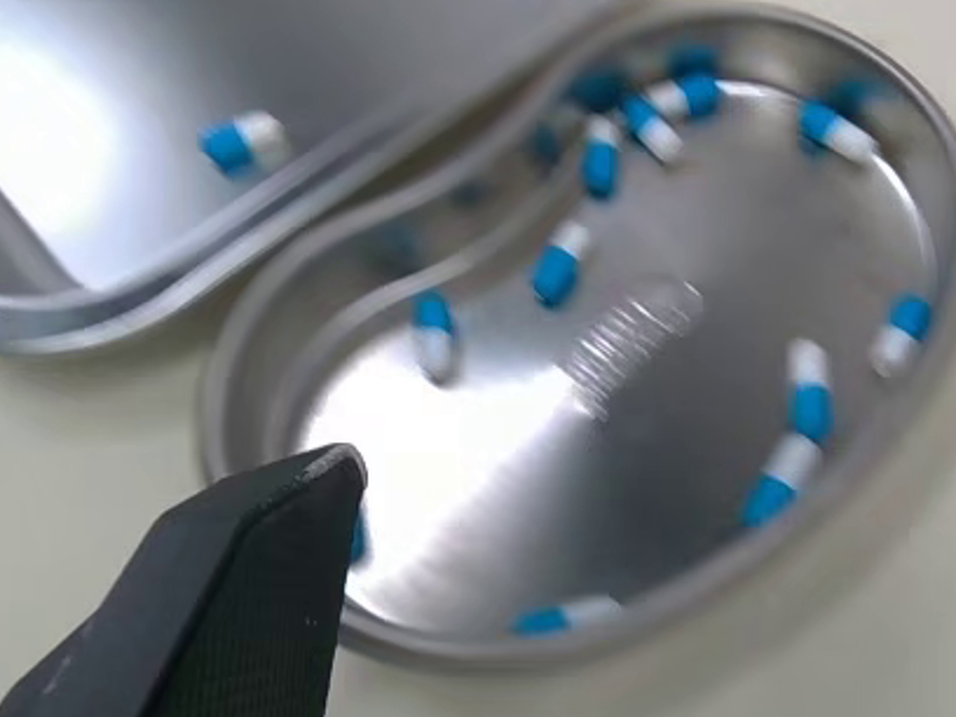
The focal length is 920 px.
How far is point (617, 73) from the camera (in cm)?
22.2
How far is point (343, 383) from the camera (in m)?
0.202
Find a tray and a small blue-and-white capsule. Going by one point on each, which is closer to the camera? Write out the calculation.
Tray: at (591, 451), depth ≈ 19.3 cm
Small blue-and-white capsule: at (247, 144), depth ≈ 23.1 cm
Depths: 19.3 < 23.1
Answer: tray
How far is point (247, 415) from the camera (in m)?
0.188
